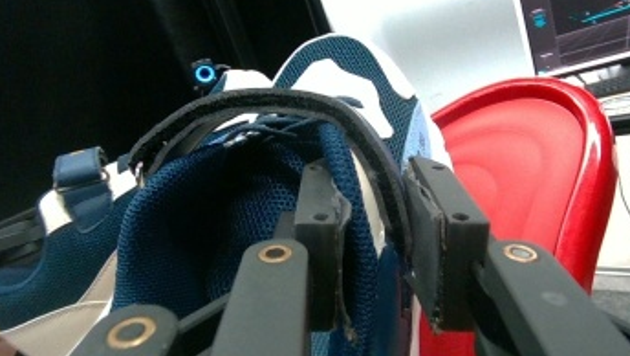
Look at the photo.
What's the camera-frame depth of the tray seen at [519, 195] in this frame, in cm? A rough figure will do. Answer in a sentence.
The tray seen at [519, 195] lies at roughly 21 centimeters from the camera.
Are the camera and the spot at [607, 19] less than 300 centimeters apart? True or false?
True
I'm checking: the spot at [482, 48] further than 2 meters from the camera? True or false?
False
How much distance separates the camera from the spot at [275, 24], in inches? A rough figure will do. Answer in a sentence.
Along the camera's viewing axis, the spot at [275, 24] is 57 inches out.
